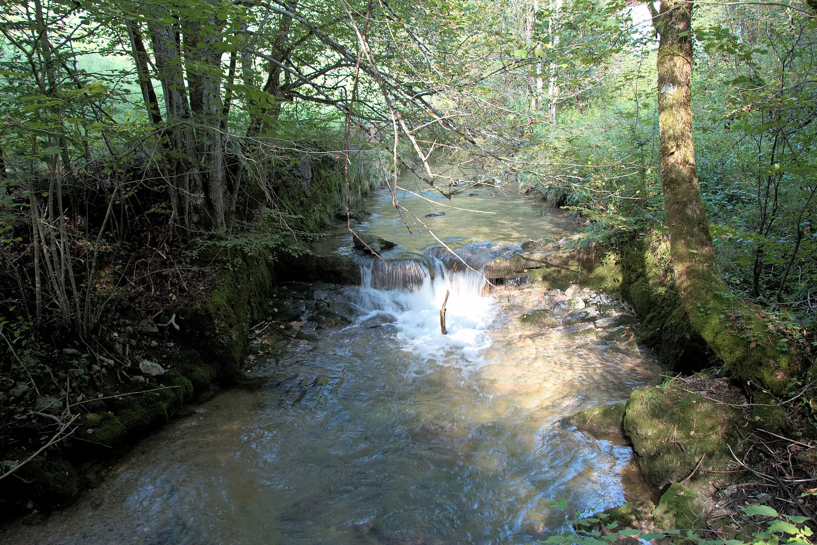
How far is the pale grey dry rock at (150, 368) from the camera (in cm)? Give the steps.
Edges: (139, 364), (164, 372)
Actual size ≈ 33.2 cm
Size in the image = √((164 - 139)² + (372 - 364)²) = 26 px
Focal length ≈ 430 px
Depth = focal length × actual size / size in the image = 430 × 33.2 / 26 = 549.1 cm
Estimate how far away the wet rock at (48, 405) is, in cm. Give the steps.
Edges: (36, 401), (62, 407)
Actual size ≈ 27.2 cm
Size in the image = √((62 - 36)² + (407 - 401)²) = 27 px
Depth = focal length × actual size / size in the image = 430 × 27.2 / 27 = 433.2 cm
